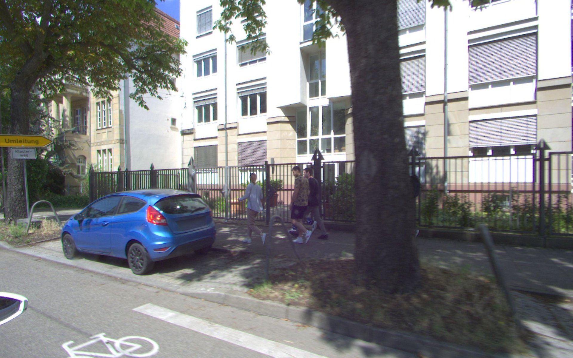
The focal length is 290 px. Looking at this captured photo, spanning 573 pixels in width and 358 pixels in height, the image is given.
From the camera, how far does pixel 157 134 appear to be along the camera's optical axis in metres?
27.0

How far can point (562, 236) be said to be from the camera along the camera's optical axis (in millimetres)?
6087

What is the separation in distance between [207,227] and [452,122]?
36.2 ft

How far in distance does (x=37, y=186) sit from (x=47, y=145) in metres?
12.2

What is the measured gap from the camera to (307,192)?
6.79 m

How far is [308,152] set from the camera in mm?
16060

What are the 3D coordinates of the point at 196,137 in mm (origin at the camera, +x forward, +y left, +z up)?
(19828, 6089, 3085)

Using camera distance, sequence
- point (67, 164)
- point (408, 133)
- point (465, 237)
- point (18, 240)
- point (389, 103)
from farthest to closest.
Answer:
point (67, 164) > point (18, 240) > point (465, 237) > point (408, 133) > point (389, 103)

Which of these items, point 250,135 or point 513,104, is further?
point 250,135

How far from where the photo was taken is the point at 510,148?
462 inches

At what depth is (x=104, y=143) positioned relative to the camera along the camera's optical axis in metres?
25.2

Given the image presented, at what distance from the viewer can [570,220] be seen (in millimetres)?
6285

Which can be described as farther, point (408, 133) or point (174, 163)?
point (174, 163)

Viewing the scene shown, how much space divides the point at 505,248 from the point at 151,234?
702 centimetres

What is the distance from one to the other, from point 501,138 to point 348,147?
624cm

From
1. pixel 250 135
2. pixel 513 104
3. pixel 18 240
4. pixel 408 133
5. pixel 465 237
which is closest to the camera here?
pixel 408 133

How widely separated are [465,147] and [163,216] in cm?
1175

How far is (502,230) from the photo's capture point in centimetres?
804

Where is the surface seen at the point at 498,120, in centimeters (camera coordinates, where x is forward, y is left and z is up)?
(1141, -826, 241)

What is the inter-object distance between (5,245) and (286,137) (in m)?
12.1

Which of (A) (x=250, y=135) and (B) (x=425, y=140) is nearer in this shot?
(B) (x=425, y=140)

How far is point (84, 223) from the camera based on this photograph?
611 centimetres

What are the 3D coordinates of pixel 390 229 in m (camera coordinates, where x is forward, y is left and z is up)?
(3.51, -1.24, -0.52)
